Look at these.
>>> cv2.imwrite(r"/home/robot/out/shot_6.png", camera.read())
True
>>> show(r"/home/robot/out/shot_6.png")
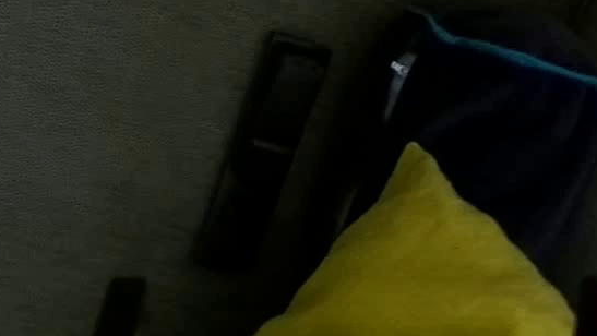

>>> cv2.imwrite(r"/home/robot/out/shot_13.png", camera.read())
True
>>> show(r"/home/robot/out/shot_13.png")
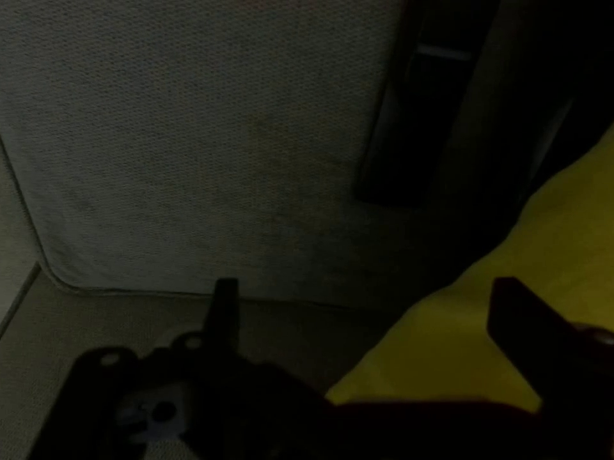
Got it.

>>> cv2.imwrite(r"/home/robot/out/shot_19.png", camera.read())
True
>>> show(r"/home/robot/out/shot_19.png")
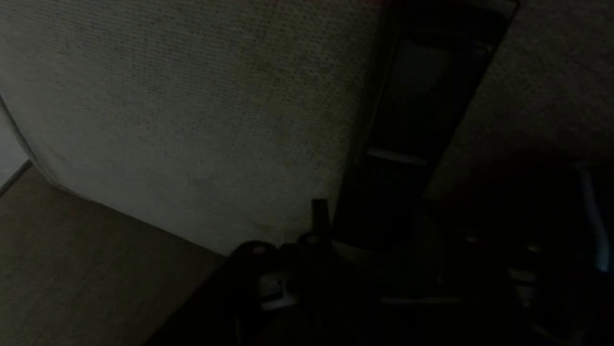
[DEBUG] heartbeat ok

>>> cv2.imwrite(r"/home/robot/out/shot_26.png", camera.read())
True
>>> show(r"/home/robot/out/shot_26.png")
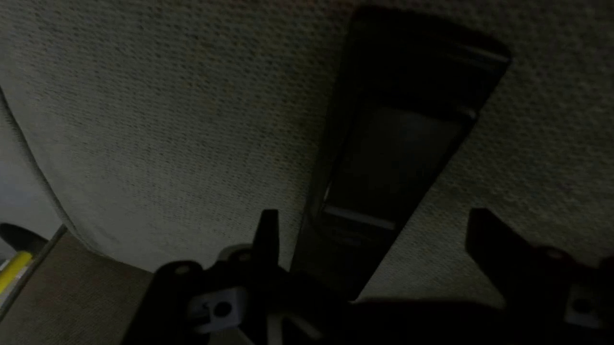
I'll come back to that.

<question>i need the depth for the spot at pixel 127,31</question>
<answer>14.3 cm</answer>
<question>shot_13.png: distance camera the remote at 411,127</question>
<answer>32.1 cm</answer>
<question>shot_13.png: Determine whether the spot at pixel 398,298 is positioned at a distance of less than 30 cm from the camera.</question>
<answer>no</answer>
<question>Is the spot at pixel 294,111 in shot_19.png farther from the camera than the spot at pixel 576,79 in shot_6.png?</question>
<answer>no</answer>
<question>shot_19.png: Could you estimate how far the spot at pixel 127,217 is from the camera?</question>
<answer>46.3 cm</answer>
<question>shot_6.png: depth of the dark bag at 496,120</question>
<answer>54.6 cm</answer>
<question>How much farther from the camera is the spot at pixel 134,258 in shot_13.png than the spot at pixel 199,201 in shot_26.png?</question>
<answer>19.1 cm</answer>
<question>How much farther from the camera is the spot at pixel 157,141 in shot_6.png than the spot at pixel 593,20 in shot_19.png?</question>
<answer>46.1 cm</answer>
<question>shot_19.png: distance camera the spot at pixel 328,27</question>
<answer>16.8 cm</answer>
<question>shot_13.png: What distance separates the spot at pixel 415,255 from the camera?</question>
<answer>41.0 cm</answer>
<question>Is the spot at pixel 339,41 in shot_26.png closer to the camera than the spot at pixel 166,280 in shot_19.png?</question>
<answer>yes</answer>
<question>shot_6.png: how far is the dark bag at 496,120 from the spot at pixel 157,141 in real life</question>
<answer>24.3 cm</answer>
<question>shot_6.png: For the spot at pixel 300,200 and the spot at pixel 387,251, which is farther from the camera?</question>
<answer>the spot at pixel 300,200</answer>
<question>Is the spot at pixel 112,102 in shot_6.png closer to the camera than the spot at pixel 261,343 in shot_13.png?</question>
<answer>no</answer>
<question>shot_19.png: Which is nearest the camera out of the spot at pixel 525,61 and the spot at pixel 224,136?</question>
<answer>the spot at pixel 525,61</answer>
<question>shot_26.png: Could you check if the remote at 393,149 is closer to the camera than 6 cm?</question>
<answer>no</answer>
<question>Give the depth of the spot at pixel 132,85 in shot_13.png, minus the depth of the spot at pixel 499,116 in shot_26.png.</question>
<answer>17.4 cm</answer>
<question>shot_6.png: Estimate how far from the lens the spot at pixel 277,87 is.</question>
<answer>60.9 cm</answer>
